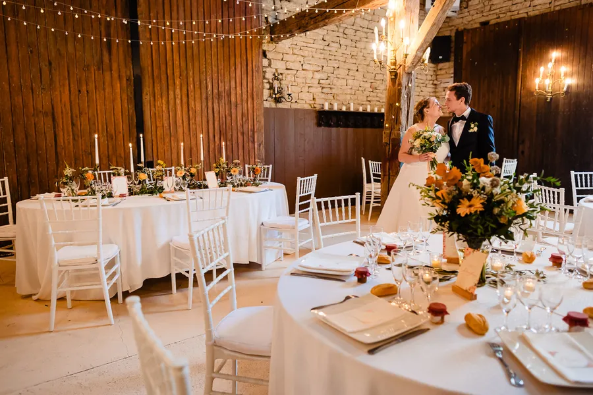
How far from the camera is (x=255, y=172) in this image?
4.79 metres

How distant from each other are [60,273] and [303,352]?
9.56 ft

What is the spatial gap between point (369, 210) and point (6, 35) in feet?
19.6

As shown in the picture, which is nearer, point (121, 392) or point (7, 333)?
point (121, 392)

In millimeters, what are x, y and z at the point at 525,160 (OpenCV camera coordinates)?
(4199, -671, 7512)

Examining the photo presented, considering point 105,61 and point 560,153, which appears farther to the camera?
point 560,153

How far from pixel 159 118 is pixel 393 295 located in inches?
206

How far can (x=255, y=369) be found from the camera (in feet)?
8.05

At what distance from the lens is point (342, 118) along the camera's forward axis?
25.2 feet

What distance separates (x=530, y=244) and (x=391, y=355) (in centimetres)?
118

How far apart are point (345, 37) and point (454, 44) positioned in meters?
2.51

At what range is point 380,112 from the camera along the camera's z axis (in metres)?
7.98

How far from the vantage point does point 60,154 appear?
5.25 meters

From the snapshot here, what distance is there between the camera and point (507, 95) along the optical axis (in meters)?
7.61

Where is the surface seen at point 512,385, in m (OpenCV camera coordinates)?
(0.52, 0.45, 0.98)

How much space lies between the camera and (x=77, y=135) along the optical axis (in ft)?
17.5

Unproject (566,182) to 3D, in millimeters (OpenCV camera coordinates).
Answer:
(4653, -267, 7062)

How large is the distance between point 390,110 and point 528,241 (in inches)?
120

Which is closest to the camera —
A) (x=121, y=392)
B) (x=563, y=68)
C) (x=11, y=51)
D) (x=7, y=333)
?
(x=121, y=392)

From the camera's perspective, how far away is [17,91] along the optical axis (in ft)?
16.2

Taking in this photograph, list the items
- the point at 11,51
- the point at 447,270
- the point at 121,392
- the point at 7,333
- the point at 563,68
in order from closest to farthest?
the point at 447,270
the point at 121,392
the point at 7,333
the point at 11,51
the point at 563,68

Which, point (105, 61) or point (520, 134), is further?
point (520, 134)

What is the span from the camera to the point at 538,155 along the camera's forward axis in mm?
7312
